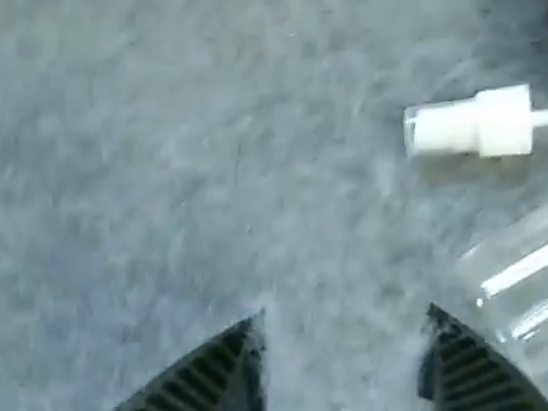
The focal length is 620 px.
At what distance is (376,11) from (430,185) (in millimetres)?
71

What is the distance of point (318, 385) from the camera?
0.726ft

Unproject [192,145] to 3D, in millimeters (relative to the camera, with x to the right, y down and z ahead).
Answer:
(-33, -24, 253)

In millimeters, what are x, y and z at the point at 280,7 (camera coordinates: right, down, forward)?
(3, -79, 252)

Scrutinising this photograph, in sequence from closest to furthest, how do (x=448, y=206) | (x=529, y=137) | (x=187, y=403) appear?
(x=187, y=403) < (x=529, y=137) < (x=448, y=206)

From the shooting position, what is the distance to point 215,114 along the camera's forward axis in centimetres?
25.2

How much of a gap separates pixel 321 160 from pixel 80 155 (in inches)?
4.16

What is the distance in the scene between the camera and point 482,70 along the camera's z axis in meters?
0.223

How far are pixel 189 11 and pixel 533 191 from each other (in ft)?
0.509

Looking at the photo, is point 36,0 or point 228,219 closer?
point 228,219

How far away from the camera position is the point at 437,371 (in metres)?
0.106

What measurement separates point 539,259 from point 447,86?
7.0 centimetres

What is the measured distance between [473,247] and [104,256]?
0.479ft

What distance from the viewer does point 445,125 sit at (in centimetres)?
20.7

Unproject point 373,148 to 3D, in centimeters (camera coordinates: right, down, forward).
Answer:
(3.7, -2.1, 23.1)

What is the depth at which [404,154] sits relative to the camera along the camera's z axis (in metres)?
0.227

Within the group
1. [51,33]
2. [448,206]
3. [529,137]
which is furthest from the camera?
[51,33]

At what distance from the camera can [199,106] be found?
255mm

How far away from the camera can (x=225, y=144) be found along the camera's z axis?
9.80 inches

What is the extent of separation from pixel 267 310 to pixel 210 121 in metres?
0.080

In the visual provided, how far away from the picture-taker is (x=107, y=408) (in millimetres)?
245

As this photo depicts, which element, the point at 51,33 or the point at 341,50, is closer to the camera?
the point at 341,50
